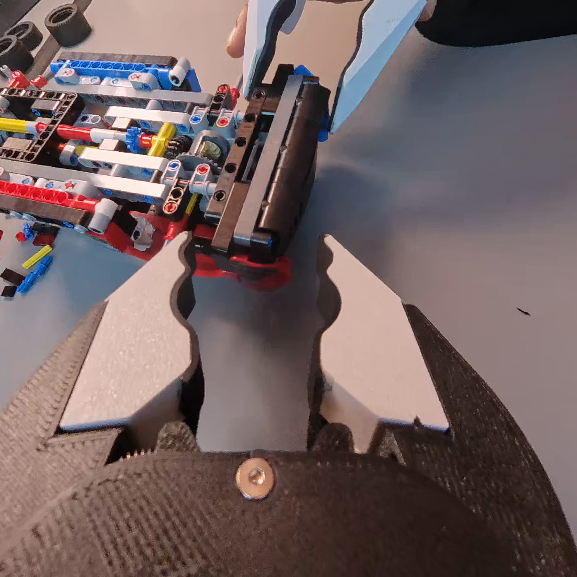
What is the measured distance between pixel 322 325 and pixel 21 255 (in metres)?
0.231

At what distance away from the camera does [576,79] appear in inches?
8.56

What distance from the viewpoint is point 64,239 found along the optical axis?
0.718ft

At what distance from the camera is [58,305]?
19.9 centimetres

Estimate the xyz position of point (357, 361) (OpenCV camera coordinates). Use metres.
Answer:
(0.016, 0.017, 0.078)

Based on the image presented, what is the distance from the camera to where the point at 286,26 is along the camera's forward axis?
177 millimetres

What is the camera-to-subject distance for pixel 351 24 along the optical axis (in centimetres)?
26.6

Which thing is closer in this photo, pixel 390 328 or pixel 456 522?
pixel 456 522

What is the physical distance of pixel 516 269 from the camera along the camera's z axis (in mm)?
178

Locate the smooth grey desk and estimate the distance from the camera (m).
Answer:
(469, 215), 0.192 m

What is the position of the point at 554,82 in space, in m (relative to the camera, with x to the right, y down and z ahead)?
(0.175, -0.139, 0.218)

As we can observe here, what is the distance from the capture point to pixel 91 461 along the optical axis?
0.055 m

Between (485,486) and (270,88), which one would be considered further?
(270,88)

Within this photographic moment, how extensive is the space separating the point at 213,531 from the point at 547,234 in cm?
21.2

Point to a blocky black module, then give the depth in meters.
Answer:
[272, 159], 0.141 meters

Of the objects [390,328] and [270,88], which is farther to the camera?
[270,88]

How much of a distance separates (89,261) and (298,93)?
17.8cm

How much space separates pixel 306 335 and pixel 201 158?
0.358 feet

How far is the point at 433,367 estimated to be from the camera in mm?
79
